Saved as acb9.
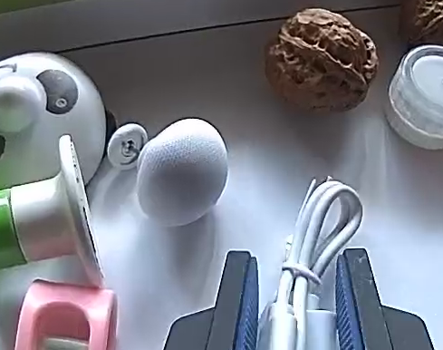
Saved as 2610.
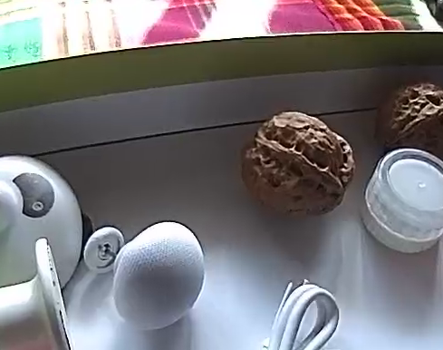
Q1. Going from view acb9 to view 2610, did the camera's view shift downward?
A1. no

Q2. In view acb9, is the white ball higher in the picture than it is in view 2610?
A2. yes

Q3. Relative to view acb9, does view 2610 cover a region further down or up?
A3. up

